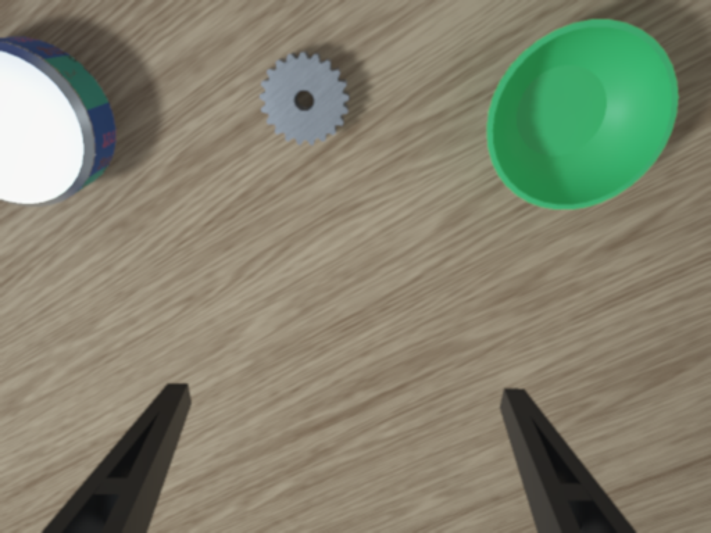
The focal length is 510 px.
Depth to the gear @ (289, 106), please. (Unit: centimeters) Somewhere near 27.3 cm.
From the camera, how far is the can @ (50, 124)? (Unit: centimeters) The camera is 25.8 cm from the can @ (50, 124).
Measured from the camera, is the bowl @ (582, 114) farther than the spot at (364, 312)? Return a boolean. False
distance camera the spot at (283, 86)
(Unit: centimeters) Looks like 26.8 cm.
